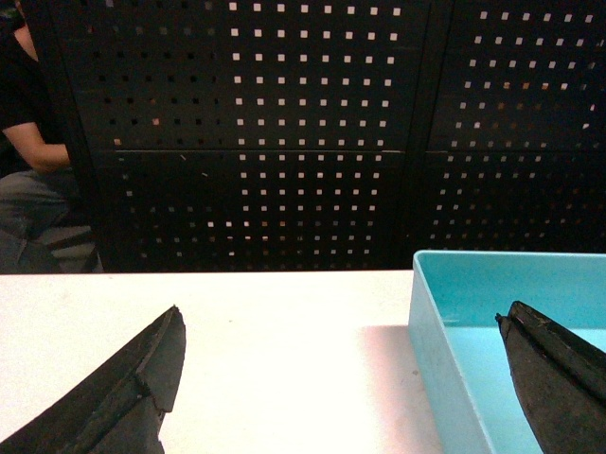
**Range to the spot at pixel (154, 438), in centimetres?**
Around 8.5 centimetres.

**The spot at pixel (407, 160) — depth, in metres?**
0.746 metres.

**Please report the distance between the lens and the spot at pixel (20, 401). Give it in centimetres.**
Roughly 35.2 centimetres from the viewpoint.

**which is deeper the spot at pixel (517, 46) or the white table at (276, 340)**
The more distant is the spot at pixel (517, 46).

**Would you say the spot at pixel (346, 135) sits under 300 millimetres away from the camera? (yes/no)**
no

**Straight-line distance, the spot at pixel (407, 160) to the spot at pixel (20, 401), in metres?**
Roughly 0.673 metres.

